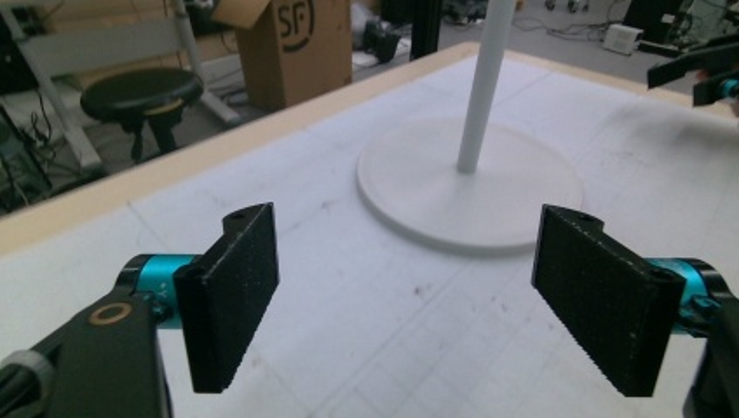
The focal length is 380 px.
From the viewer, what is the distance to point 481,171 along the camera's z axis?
0.36 meters

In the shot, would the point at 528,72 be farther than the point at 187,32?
No

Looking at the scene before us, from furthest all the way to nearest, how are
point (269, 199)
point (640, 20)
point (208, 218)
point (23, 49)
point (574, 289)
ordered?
point (640, 20), point (23, 49), point (269, 199), point (208, 218), point (574, 289)

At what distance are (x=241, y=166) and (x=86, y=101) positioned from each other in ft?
2.82

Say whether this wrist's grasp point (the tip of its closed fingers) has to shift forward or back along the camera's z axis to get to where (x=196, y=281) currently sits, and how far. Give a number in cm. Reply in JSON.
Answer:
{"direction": "back", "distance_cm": 4.6}

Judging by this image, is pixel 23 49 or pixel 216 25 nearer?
pixel 23 49

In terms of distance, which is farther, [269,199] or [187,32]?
[187,32]

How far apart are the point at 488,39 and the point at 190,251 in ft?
0.92

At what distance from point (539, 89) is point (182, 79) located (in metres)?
0.95

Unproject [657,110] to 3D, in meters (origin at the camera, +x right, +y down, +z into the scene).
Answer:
(0.380, -0.130, 0.494)

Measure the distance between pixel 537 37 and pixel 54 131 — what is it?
305.1 centimetres

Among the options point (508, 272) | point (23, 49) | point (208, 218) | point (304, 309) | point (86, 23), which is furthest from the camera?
point (86, 23)

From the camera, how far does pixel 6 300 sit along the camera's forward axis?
0.25 metres

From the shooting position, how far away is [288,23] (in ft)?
5.15

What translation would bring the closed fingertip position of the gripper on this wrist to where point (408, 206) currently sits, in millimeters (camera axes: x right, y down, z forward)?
(23, -10, 205)

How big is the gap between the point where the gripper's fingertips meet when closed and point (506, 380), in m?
0.15

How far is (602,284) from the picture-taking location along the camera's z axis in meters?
0.08

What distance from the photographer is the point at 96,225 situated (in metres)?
0.31

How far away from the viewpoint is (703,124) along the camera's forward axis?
46.4 centimetres

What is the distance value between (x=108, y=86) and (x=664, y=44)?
3168 mm

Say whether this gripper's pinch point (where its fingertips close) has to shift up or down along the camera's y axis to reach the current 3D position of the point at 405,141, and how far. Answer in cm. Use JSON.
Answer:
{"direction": "up", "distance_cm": 7.8}

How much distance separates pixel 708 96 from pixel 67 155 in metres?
1.90

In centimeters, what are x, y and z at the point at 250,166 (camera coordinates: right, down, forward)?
(-12.0, -4.3, 38.1)

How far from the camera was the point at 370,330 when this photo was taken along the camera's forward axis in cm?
24.1

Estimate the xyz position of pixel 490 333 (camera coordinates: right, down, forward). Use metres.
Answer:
(0.077, 0.079, 0.240)

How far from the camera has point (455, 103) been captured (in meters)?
0.50

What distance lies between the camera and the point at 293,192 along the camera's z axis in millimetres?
349
